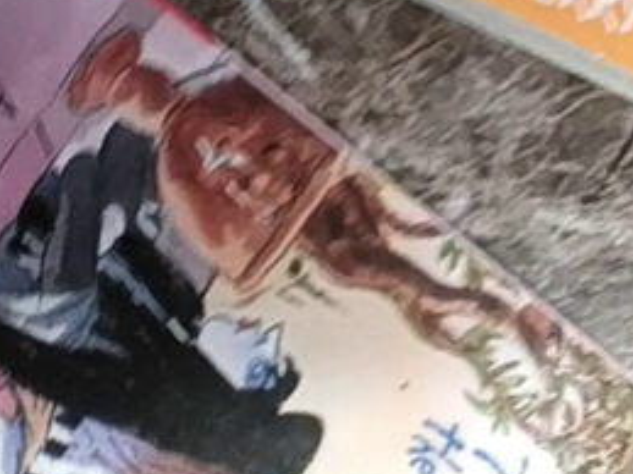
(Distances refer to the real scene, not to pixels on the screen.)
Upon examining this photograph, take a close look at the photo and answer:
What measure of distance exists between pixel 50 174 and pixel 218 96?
0.04 m

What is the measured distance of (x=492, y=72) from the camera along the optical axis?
7.30 inches

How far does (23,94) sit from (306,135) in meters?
0.06

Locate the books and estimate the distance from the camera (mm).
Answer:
(201,326), 166 mm

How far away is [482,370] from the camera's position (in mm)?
187

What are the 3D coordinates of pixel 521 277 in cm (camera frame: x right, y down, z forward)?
(4.9, 1.0, 19.6)

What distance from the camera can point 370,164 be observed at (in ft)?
0.57

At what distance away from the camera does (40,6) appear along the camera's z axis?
5.91 inches

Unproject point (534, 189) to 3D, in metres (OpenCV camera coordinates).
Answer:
(0.051, -0.011, 0.192)

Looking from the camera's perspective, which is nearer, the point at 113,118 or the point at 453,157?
the point at 113,118

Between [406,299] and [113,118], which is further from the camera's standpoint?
[406,299]

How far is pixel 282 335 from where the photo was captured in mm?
171

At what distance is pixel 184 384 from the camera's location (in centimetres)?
16.5

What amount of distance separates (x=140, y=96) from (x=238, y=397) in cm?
6.3

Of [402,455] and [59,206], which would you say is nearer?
[59,206]

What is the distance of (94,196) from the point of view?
15.7 centimetres

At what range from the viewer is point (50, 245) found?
6.07 inches
